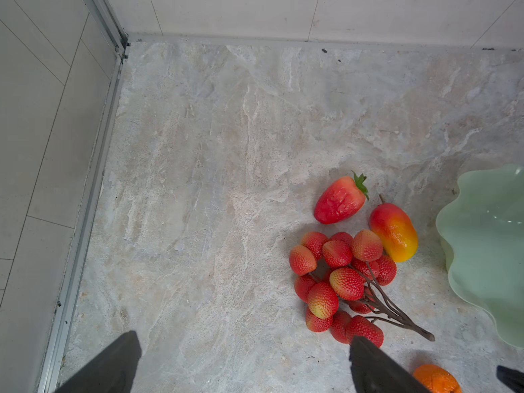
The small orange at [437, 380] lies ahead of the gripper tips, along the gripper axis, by 9.5 cm.
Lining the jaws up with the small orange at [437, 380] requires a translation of 23.5 cm to the right and 22.1 cm down.
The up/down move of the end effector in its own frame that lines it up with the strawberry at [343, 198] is 5.3 cm down.
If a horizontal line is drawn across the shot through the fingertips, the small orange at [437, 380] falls below it.
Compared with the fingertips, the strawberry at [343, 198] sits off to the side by 13.7 cm to the right.
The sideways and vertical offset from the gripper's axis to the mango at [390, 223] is 19.9 cm to the right and 7.8 cm down.
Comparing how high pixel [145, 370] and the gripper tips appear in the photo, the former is lower.
